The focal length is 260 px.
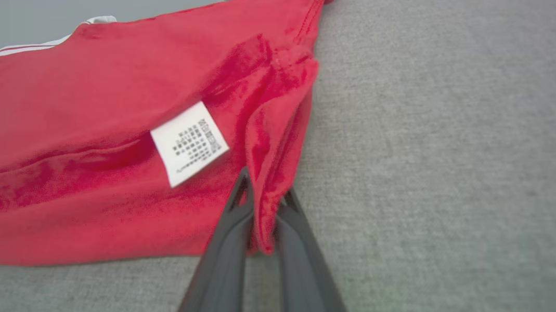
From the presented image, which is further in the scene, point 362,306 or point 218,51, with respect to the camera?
point 218,51

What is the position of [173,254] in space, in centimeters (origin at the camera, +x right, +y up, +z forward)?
(-4.2, -4.0, 9.8)

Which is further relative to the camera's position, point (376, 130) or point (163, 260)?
point (376, 130)

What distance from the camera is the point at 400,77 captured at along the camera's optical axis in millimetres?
138

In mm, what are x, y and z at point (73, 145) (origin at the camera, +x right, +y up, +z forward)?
(-98, 6, 117)

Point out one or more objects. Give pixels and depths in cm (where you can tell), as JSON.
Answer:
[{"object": "garment", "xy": [266, 183], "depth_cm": 9.1}, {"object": "label", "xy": [188, 144]}]

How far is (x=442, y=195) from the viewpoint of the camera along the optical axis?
0.095 metres

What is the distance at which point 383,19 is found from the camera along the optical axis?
178mm

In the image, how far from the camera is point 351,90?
0.138 meters

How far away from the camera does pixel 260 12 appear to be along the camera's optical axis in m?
0.211

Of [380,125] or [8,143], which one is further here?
[8,143]

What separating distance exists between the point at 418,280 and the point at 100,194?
0.132 metres

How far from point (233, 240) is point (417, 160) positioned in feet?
0.265

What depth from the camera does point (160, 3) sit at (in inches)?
23.14

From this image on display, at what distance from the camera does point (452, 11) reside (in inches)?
6.83

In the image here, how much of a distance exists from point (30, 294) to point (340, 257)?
0.131 metres

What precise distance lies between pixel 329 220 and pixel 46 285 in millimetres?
124

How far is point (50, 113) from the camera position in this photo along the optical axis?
6.80 inches
